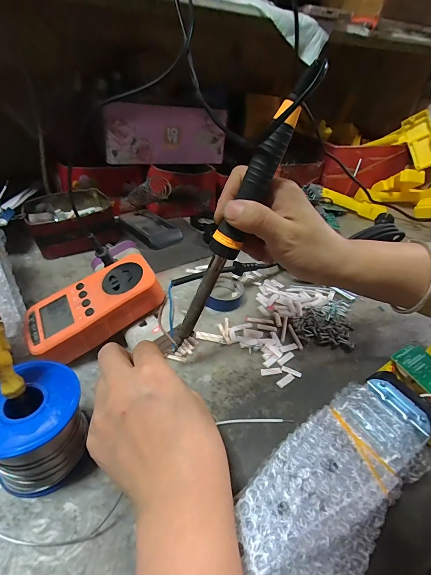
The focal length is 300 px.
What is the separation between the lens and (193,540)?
14.6cm

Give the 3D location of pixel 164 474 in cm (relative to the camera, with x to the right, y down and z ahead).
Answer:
(-2.8, 10.4, 16.7)

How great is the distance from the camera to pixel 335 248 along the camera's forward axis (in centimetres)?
23.2

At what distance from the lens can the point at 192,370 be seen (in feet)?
0.971

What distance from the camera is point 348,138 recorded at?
2.407 feet

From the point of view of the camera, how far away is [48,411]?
19.0 centimetres

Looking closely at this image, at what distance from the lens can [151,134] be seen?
48.2cm

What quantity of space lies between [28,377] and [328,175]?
66.0 cm

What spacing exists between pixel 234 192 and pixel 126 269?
0.138 m

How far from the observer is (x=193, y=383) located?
0.937 feet

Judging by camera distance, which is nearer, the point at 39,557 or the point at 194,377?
the point at 39,557

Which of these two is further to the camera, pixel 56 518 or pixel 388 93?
pixel 388 93

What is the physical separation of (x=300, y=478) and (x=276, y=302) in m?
0.214

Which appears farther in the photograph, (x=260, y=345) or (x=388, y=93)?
(x=388, y=93)

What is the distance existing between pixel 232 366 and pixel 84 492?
0.158 metres

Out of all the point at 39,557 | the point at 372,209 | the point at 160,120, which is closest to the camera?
the point at 39,557

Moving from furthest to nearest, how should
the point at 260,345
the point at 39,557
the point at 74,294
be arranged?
the point at 260,345 > the point at 74,294 > the point at 39,557

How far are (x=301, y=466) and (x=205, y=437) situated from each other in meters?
0.084

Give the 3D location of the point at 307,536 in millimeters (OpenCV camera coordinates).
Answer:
(57, 153, 184)

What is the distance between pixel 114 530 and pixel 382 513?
0.174m

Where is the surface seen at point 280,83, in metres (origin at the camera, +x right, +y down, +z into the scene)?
(0.127, -0.399, 0.585)

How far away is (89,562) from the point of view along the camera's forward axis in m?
0.182

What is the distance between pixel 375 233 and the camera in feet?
1.538
